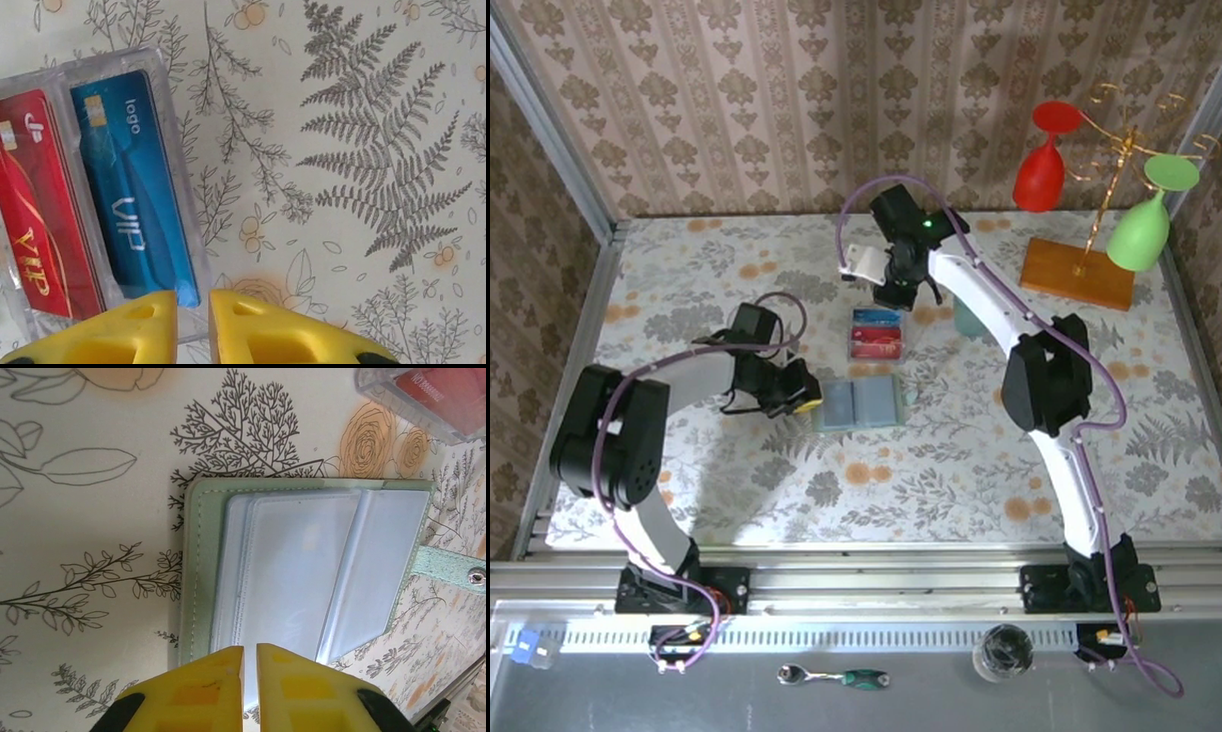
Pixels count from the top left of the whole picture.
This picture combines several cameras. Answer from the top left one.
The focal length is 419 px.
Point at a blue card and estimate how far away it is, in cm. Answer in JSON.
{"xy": [132, 193], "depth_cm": 14.1}
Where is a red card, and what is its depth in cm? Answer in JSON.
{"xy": [36, 204], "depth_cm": 15.6}
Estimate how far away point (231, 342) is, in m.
0.067
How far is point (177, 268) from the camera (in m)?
0.143
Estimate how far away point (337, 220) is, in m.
0.224
